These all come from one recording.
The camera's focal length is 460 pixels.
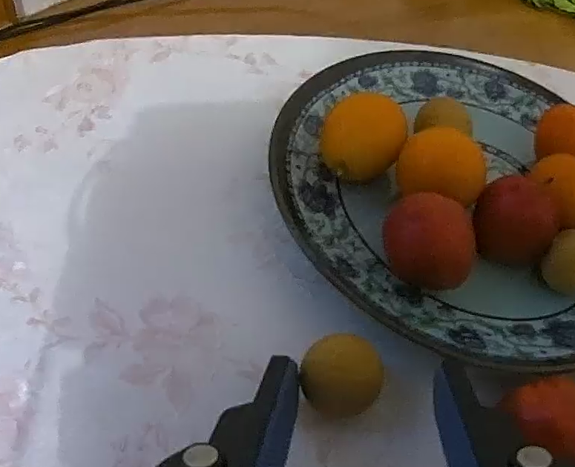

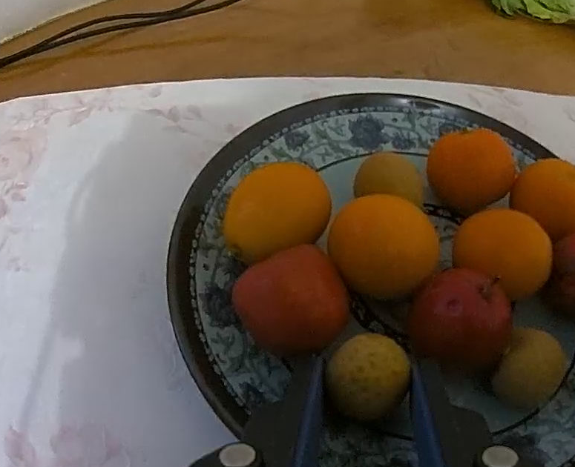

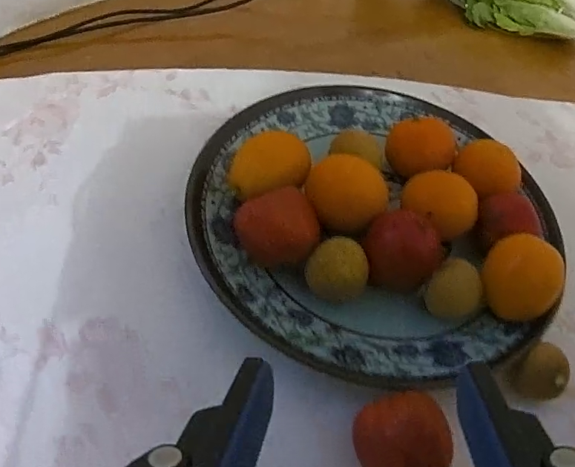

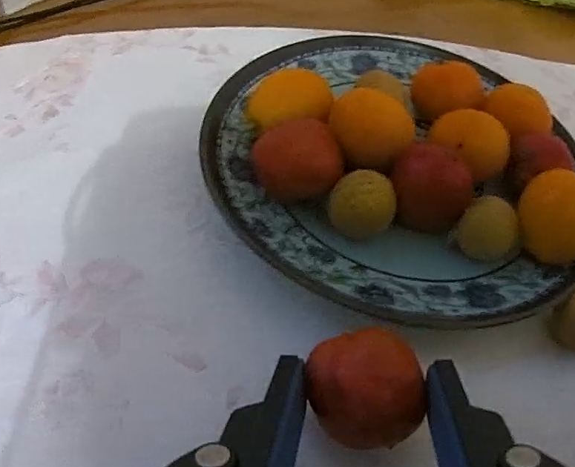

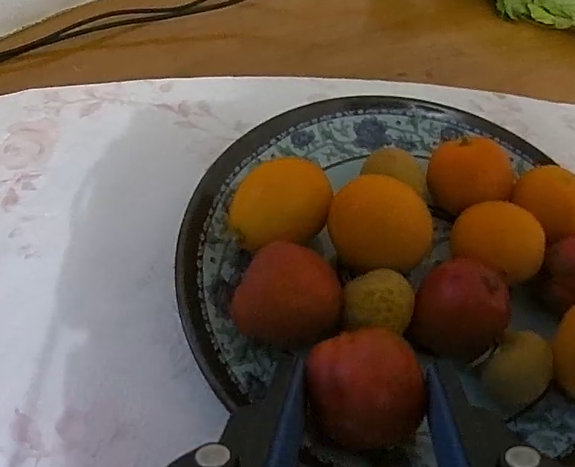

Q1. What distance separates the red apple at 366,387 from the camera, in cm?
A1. about 10.5 cm

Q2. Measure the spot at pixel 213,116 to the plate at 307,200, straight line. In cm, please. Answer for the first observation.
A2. about 7.8 cm

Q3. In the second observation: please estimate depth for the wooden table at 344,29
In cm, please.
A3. about 30.3 cm

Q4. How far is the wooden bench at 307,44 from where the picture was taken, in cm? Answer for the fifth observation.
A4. about 29.1 cm

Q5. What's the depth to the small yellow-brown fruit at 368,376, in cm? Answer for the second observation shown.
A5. about 10.9 cm

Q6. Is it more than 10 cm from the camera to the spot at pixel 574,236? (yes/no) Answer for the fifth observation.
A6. yes

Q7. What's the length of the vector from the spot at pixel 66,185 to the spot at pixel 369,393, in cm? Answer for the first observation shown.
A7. about 14.8 cm

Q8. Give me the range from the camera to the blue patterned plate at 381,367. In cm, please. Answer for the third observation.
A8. about 15.4 cm

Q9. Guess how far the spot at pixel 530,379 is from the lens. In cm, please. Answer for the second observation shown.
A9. about 11.0 cm

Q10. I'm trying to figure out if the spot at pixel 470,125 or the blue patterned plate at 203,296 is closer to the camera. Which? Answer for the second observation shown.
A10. the blue patterned plate at 203,296

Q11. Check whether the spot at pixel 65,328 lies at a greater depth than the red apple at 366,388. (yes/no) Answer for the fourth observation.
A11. yes

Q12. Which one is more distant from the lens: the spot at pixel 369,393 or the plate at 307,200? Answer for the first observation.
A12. the plate at 307,200

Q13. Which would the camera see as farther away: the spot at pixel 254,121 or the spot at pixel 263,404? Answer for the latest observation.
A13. the spot at pixel 254,121

